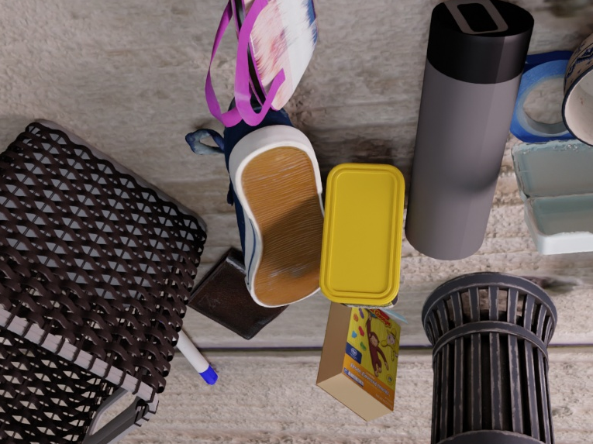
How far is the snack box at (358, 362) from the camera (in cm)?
85.0
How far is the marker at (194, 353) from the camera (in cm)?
96.8
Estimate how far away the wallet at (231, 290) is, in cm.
87.8
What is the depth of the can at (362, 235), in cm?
70.1
